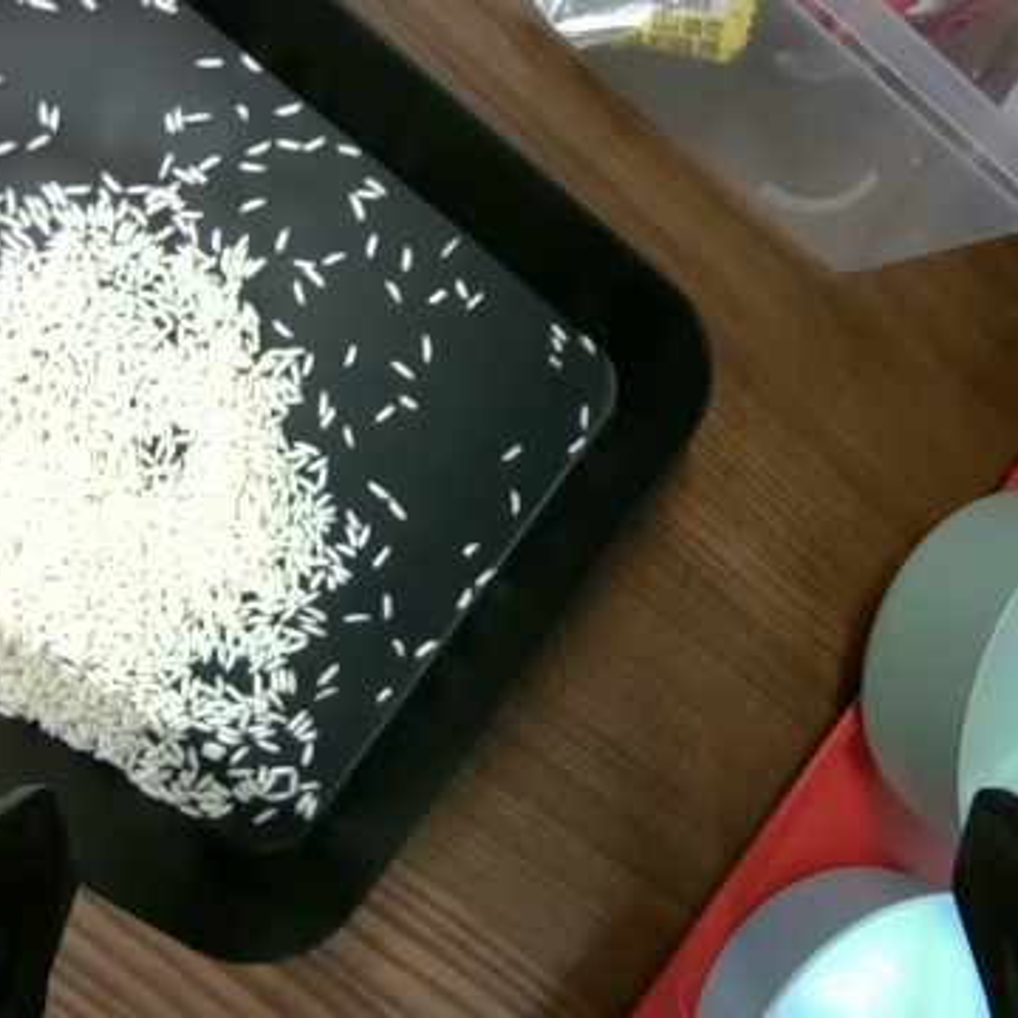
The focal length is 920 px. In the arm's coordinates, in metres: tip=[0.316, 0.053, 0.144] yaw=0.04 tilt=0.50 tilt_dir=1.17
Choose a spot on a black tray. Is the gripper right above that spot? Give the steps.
Black tray: pixel (247, 889)
Going straight down, the gripper lands at: (385, 632)
Gap right in the image ≈ -0.034 m
Gap up in the image ≈ -0.062 m
Image right, in the arm's axes = (cos(yaw), sin(yaw)) = (cos(0.04), sin(0.04)) = (0.999, 0.040)
Image up, in the arm's axes = (-sin(yaw), cos(yaw)) = (-0.040, 0.999)
Move = gap right · image right + gap up · image up = -0.034 · (0.999, 0.040) + (-0.062) · (-0.040, 0.999) = (-0.031, -0.063) m
Goal = tip + move = (0.316, 0.053) + (-0.031, -0.063) = (0.285, -0.010) m
Length of the move = √((-0.031)² + (-0.063)²) = 0.070 m
Lined up (within 0.02 m)? 0.070 ≥ 0.02, so no
